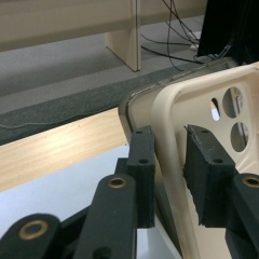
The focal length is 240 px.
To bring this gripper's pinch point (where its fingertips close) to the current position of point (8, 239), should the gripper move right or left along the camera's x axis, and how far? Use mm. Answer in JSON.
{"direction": "left", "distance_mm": 48}

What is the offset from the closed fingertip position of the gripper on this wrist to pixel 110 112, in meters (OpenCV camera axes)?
(-0.049, -0.034, 0.265)

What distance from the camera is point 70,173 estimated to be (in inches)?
10.42

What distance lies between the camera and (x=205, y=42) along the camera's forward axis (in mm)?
1465

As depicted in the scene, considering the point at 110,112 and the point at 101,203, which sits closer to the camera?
the point at 101,203

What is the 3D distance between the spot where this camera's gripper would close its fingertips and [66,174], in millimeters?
180

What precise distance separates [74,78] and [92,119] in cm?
148.6

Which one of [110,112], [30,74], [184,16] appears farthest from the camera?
[30,74]

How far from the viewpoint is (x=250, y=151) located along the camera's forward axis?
0.458 ft

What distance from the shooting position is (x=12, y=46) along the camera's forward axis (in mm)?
1383

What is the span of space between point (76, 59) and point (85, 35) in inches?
20.71

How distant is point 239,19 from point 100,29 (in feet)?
2.73

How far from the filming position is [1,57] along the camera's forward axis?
6.854ft

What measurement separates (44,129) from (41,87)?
47.9 cm

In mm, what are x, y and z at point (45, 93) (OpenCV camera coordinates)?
(-560, -244, 1638)

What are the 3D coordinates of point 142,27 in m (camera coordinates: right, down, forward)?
(0.136, -0.999, 2.286)

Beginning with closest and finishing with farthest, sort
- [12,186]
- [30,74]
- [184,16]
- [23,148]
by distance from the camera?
[12,186] → [23,148] → [184,16] → [30,74]

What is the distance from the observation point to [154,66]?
1.84 m

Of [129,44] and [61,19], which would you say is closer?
[61,19]

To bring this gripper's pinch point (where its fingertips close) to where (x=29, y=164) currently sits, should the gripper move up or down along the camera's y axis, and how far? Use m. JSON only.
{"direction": "down", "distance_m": 0.036}

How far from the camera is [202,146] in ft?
0.28

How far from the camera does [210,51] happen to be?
4.920ft

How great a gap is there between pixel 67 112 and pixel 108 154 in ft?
4.06

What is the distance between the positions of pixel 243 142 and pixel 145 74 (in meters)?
1.66

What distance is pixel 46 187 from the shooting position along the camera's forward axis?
0.25 meters

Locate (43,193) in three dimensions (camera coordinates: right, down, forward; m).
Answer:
(-0.087, 0.065, 0.247)

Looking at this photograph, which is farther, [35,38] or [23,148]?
[35,38]
